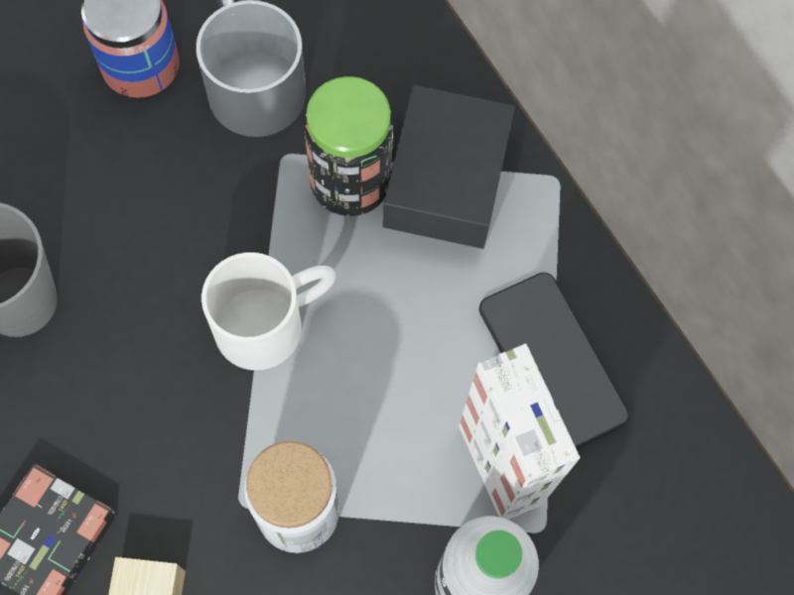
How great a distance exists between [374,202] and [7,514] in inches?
15.27

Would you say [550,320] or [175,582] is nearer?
[175,582]

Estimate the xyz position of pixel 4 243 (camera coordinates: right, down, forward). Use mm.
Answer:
(-319, -44, 994)

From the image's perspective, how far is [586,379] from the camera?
100.7cm

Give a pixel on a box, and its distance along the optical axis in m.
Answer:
[448,167], 1.018 m

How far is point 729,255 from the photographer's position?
4.907ft

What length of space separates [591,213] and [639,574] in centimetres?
31.0

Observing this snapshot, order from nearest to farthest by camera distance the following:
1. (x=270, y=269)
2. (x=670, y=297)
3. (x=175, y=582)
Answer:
(x=175, y=582) → (x=270, y=269) → (x=670, y=297)

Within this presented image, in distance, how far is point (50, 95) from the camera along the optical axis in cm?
109.0

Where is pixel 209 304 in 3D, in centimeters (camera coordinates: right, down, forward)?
(-14.8, 0.6, 97.0)

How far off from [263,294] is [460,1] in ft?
3.219

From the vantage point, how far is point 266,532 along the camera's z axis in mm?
894

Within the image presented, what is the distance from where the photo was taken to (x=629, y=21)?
1.424 metres

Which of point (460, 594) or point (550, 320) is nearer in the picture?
point (460, 594)

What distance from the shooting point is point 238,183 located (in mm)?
1066

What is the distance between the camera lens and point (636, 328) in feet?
3.383

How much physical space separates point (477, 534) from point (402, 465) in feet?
0.564

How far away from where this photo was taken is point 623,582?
0.962m
